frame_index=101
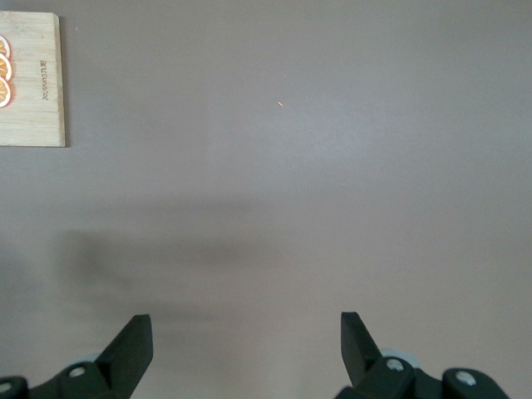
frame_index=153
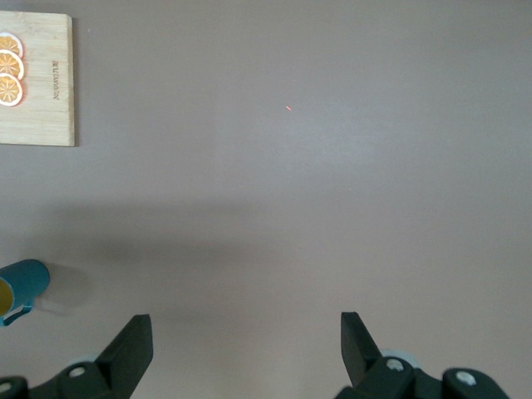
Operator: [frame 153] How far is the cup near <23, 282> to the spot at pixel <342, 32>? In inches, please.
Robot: 29.2
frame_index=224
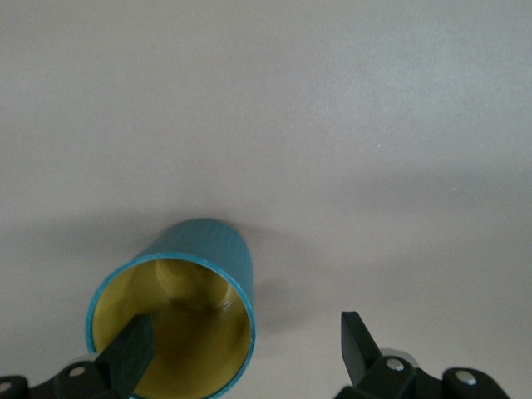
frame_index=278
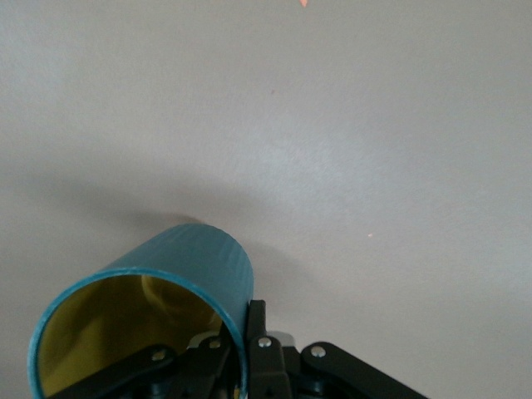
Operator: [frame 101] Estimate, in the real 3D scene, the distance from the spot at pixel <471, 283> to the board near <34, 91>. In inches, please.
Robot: 36.0
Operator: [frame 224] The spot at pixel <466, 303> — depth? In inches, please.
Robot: 10.1
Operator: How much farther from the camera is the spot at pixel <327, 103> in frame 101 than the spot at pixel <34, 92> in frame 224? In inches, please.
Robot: 14.9
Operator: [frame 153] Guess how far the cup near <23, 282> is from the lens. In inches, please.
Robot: 22.8
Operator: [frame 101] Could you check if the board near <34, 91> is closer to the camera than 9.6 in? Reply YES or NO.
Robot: NO.
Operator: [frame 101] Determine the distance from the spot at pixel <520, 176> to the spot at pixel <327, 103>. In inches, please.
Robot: 15.7
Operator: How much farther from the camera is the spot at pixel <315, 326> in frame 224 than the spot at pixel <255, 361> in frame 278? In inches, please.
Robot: 5.9
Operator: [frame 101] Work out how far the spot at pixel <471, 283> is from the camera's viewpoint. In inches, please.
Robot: 25.2
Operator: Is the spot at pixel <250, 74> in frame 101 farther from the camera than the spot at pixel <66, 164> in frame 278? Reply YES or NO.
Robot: YES.
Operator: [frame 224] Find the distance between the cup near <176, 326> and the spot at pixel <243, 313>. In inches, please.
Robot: 1.8
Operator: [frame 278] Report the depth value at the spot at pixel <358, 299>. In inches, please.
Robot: 10.3
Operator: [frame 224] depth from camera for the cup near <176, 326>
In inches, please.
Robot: 8.4
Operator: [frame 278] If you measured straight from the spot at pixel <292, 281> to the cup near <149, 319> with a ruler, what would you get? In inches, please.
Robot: 4.4
